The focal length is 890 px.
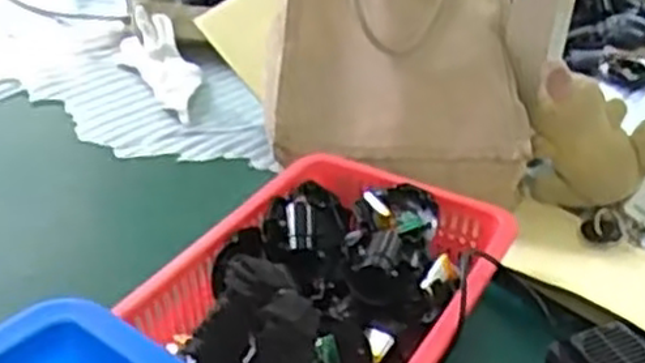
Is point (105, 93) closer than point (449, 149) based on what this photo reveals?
No

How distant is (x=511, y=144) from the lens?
0.669 m

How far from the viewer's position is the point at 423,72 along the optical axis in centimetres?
68.9

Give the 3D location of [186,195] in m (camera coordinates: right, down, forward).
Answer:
(-0.115, 0.011, 0.762)

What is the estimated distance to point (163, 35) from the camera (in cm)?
90.9

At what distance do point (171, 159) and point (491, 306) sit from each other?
1.127 ft

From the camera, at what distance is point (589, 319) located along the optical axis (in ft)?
1.793

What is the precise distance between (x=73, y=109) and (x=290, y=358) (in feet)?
1.727

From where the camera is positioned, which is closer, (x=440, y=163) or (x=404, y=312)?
(x=404, y=312)

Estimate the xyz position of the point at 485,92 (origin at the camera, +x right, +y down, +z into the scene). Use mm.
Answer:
(125, -69, 676)

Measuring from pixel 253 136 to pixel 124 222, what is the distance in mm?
140

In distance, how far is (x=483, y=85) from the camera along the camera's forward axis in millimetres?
677

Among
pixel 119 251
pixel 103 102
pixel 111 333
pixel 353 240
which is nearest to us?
pixel 111 333

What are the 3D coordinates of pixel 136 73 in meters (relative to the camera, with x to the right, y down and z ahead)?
(-0.182, -0.106, 0.890)

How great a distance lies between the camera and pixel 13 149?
78.8 cm

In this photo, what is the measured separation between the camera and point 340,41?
707 mm

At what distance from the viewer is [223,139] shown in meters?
0.803

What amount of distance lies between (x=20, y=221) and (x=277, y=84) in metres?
0.234

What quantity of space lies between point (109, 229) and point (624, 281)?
0.409 m

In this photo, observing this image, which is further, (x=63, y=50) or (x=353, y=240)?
(x=63, y=50)

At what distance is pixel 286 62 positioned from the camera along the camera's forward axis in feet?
2.317

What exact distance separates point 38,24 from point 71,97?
0.159m

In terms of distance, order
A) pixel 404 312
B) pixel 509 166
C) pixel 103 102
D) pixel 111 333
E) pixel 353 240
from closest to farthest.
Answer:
pixel 111 333
pixel 404 312
pixel 353 240
pixel 509 166
pixel 103 102
